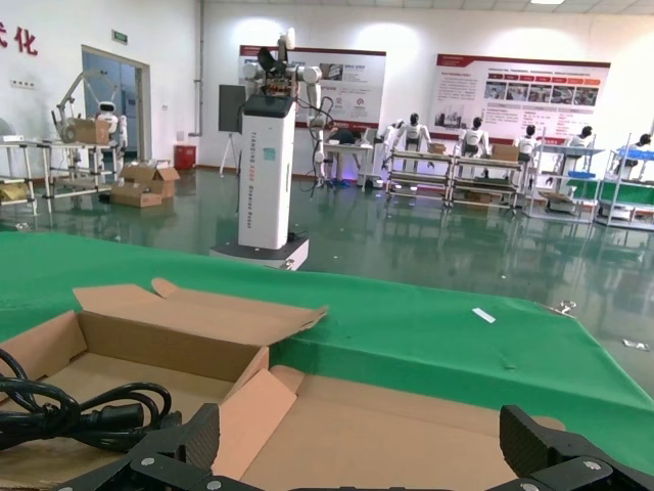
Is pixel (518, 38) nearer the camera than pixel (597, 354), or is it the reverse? pixel (597, 354)
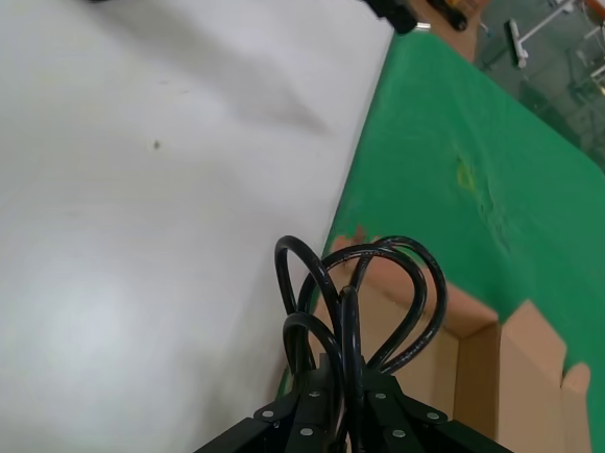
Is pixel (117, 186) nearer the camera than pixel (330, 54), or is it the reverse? pixel (117, 186)
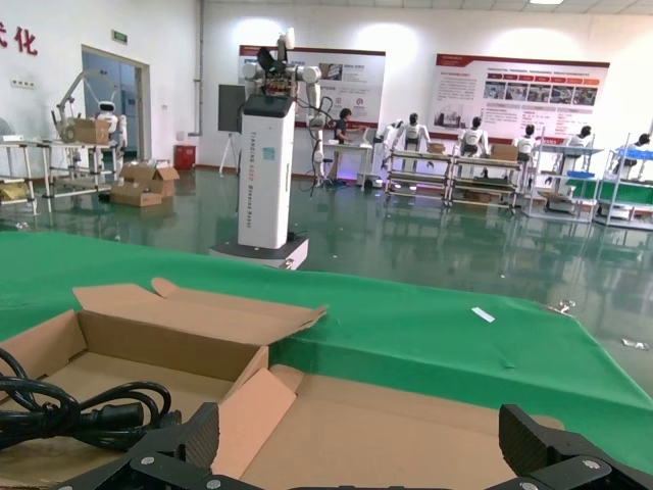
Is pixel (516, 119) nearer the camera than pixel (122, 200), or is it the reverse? pixel (122, 200)
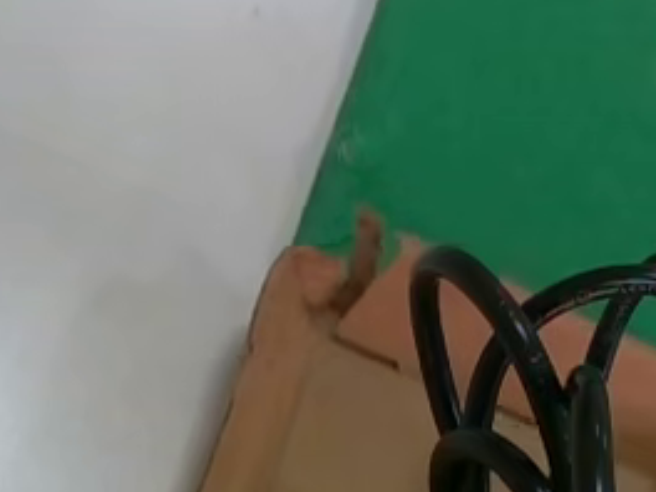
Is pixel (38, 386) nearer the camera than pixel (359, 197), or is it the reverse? pixel (38, 386)
